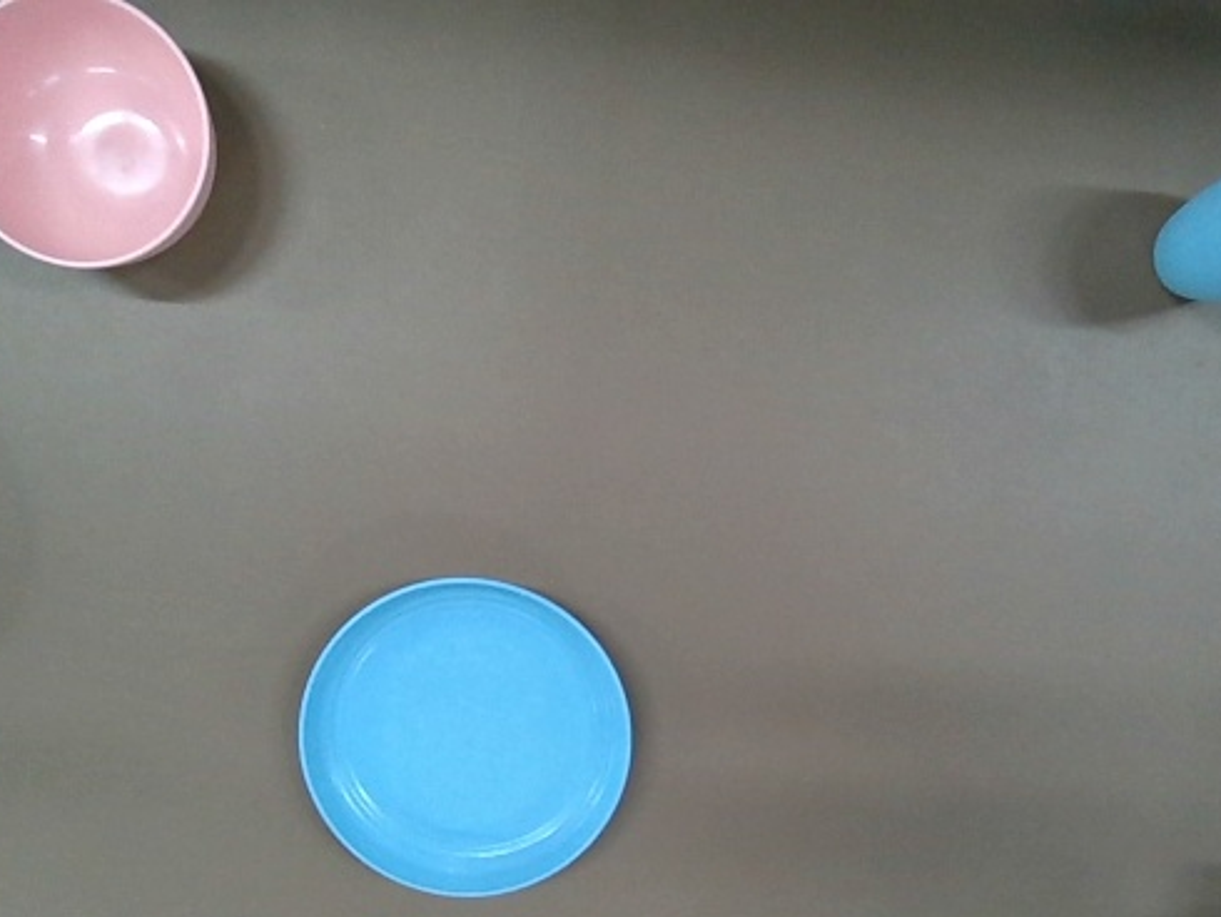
To reach the pink bowl near (71, 110), the blue plate near (464, 708) would have to move horizontally in the image, toward the left.
The answer for where the pink bowl near (71, 110) is vertically in the image relative to the blue plate near (464, 708) is up.
